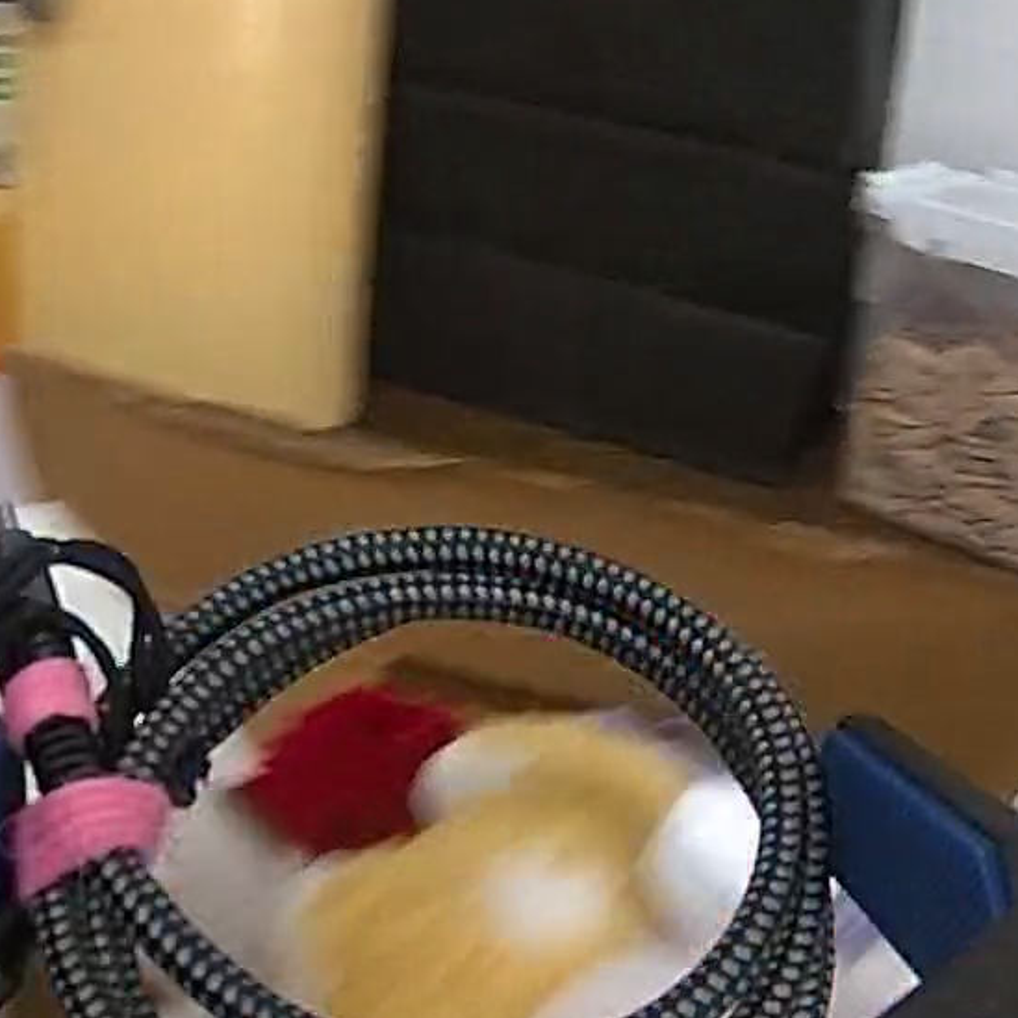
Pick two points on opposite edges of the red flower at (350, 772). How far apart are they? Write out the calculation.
Real size ~ 4.1 cm
Edge pixels: (289, 847), (414, 695)
Size in the image = sqrt((414 - 289)**2 + (847 - 695)**2) = 197 px
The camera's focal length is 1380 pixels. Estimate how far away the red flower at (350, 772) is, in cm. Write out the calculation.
Depth = focal length * real size / size in the image = 1380 * 4.1 / 197 = 28.7 cm
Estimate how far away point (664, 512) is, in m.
0.339
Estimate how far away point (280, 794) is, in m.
0.277
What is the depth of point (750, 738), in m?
0.139
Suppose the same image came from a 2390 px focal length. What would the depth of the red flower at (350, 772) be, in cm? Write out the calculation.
Depth = focal length * real size / size in the image = 2390 * 4.1 / 197 = 49.7 cm
